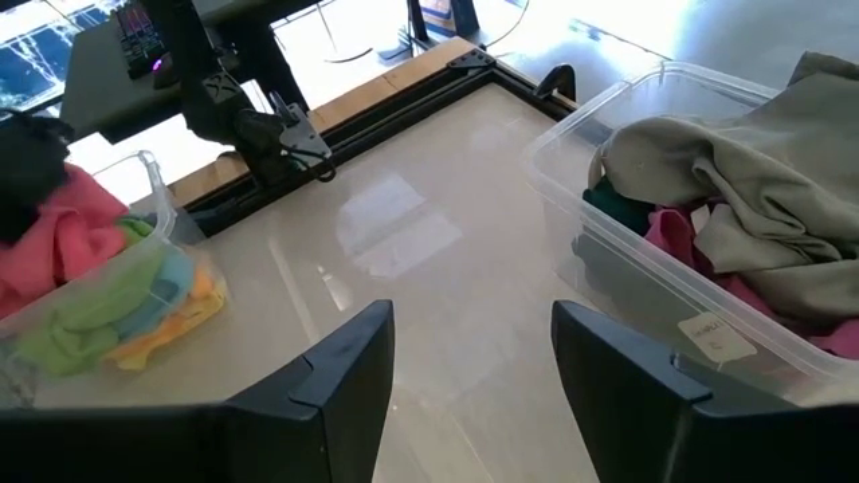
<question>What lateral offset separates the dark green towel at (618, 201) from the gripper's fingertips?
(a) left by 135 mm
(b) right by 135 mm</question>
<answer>(b) right by 135 mm</answer>
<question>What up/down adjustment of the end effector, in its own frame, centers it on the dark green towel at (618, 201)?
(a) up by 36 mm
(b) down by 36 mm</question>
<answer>(b) down by 36 mm</answer>
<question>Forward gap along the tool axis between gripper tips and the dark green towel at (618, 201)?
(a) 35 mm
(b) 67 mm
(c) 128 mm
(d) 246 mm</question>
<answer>(d) 246 mm</answer>
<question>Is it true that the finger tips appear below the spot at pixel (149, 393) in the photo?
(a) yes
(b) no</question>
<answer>(b) no</answer>
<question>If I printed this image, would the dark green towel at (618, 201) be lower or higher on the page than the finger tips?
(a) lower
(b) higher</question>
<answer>(b) higher</answer>
